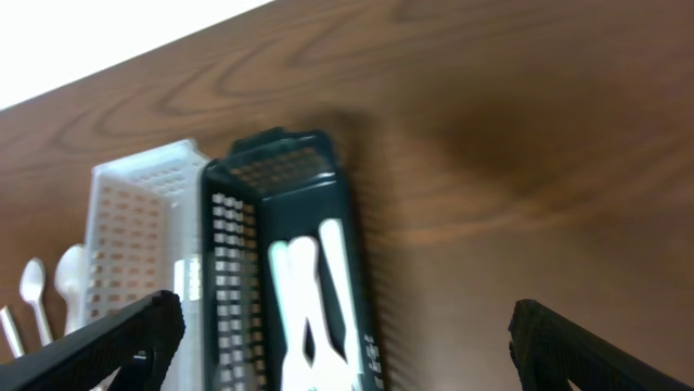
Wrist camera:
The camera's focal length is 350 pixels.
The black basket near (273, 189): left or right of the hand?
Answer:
left
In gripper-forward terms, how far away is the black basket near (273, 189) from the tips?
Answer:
approx. 0.254 m
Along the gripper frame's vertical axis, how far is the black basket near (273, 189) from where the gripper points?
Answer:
down 0.073 m
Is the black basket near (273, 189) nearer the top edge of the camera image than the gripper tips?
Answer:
yes
